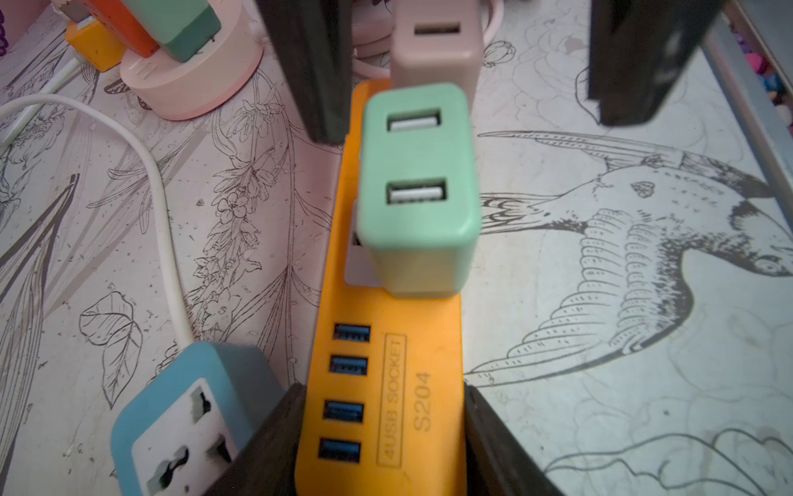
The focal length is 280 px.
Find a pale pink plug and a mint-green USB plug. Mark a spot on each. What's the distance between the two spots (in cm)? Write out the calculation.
Pale pink plug: pixel (432, 46), depth ≈ 8.1 cm
Mint-green USB plug: pixel (416, 172), depth ≈ 6.4 cm
Offset across the image ≈ 3.9 cm
Depth offset = 8.1 − 6.4 = 1.7 cm
Straight-line distance = √(offset across the image² + depth offset²) = √(3.9² + 1.7²) = 4.3 cm
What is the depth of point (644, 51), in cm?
5.7
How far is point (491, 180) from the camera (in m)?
0.141
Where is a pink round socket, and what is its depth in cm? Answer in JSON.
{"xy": [188, 77], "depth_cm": 18.5}
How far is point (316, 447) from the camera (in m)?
0.078
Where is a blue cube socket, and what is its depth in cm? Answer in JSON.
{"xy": [188, 417], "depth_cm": 8.9}
